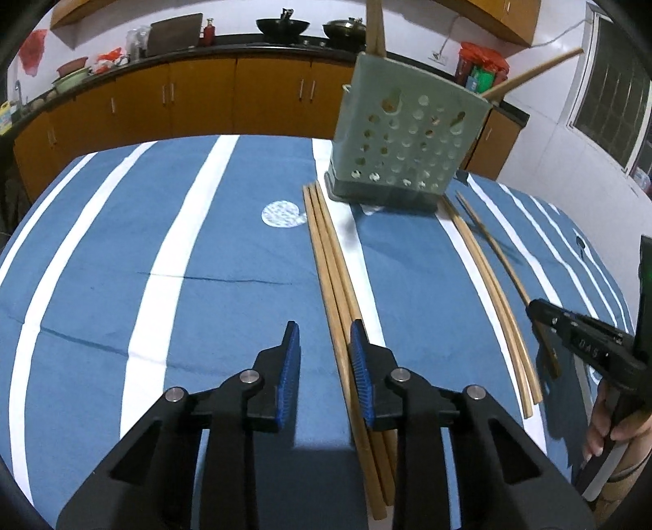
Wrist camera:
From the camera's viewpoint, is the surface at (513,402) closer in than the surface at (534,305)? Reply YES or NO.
YES
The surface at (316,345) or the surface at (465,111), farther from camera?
the surface at (465,111)
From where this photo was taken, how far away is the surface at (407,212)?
approx. 10.0 in
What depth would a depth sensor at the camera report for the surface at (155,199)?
approx. 7.9 in
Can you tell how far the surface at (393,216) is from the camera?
approx. 9.6 in
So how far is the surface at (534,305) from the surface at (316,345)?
approx. 8.4 in
